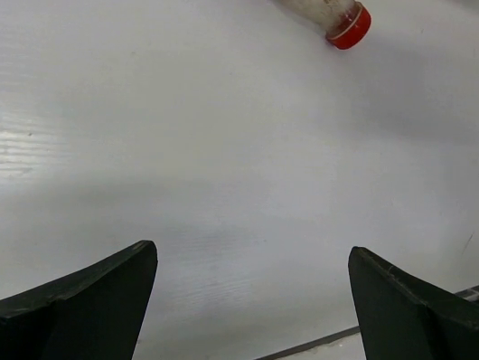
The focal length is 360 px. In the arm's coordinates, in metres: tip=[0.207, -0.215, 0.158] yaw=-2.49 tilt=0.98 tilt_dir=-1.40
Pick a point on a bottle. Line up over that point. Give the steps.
Bottle: pixel (342, 15)
Spot straight below the gripper: (151, 225)
Error right in the image: about 0.157 m
Error up in the image: about 0.182 m
Image right, in the arm's axes = (cos(yaw), sin(yaw)) = (cos(-2.49), sin(-2.49)) = (-0.795, -0.606)
Image up, in the arm's axes = (-sin(yaw), cos(yaw)) = (0.606, -0.795)
Move = error right * image right + error up * image up = 0.157 * (-0.795, -0.606) + 0.182 * (0.606, -0.795) = (-0.015, -0.240) m
Target = tip + move = (0.207, -0.215) + (-0.015, -0.240) = (0.192, -0.455) m
Distance to move = sqrt((-0.015)^2 + (-0.240)^2) = 0.240 m
Lined up to begin with (within 0.02 m)? 0.240 >= 0.02, so no
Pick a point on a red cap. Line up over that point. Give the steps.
Red cap: pixel (356, 31)
Spot straight below the gripper: (151, 225)
Error right in the image: about 0.174 m
Error up in the image: about 0.172 m
Image right, in the arm's axes = (cos(yaw), sin(yaw)) = (cos(-2.49), sin(-2.49)) = (-0.795, -0.606)
Image up, in the arm's axes = (-sin(yaw), cos(yaw)) = (0.606, -0.795)
Move = error right * image right + error up * image up = 0.174 * (-0.795, -0.606) + 0.172 * (0.606, -0.795) = (-0.034, -0.242) m
Target = tip + move = (0.207, -0.215) + (-0.034, -0.242) = (0.173, -0.457) m
Distance to move = sqrt((-0.034)^2 + (-0.242)^2) = 0.244 m
Lined up to begin with (within 0.02 m)? 0.244 >= 0.02, so no
